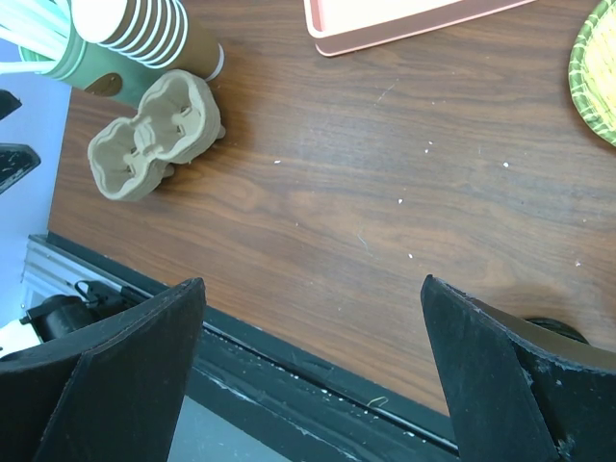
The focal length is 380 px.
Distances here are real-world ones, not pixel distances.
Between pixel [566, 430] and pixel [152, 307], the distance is 10.0 cm.
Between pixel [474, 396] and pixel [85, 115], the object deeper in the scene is pixel [85, 115].
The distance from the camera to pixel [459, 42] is 41.5 cm.
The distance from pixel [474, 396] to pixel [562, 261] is 34.7 cm.
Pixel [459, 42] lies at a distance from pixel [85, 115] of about 62.1 cm.
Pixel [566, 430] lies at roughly 6.6 cm from the camera.
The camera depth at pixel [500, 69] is 40.0 cm.
